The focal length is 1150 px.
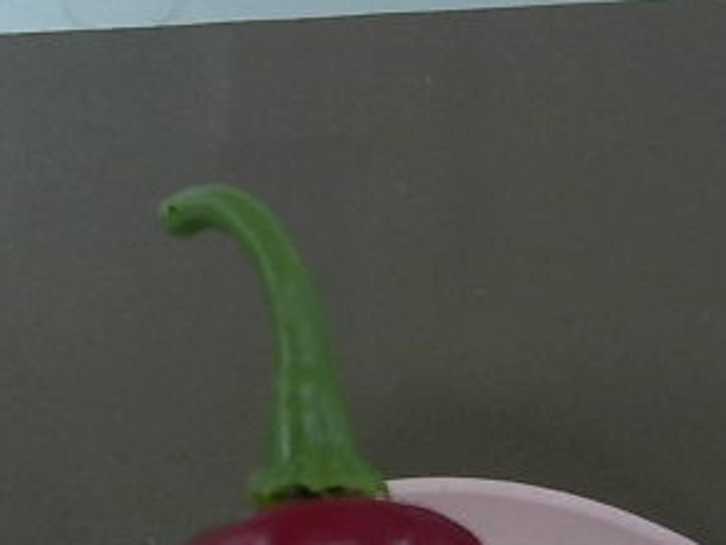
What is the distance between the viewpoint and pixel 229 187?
11.73 inches

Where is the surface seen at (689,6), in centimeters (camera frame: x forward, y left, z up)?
(28.2, -7.8, 6.4)

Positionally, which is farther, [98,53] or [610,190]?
[98,53]

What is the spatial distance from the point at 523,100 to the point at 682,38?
39mm

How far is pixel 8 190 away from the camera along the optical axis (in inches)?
12.38

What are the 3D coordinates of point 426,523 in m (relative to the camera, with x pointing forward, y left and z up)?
(0.150, -0.008, -0.032)

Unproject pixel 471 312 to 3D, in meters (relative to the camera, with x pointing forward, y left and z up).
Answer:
(0.279, -0.026, -0.009)

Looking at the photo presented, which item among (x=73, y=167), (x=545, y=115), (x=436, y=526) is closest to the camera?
(x=436, y=526)

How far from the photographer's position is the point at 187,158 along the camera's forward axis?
304 mm

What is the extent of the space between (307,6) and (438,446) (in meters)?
0.20

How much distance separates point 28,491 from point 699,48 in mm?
199

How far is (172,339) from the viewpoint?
294 mm

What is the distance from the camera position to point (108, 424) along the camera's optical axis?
0.29m

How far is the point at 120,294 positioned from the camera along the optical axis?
300mm

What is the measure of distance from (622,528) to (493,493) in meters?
0.03

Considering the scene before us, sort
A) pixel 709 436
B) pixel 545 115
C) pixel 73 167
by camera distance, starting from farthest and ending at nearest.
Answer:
pixel 73 167 → pixel 545 115 → pixel 709 436

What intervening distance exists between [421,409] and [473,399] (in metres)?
0.01

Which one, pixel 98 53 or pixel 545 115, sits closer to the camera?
pixel 545 115

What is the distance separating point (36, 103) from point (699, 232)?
0.18m

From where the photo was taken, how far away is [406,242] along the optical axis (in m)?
0.29

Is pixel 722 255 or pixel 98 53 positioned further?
pixel 98 53

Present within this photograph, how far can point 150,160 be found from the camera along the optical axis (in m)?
0.31

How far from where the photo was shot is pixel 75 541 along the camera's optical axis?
289 millimetres
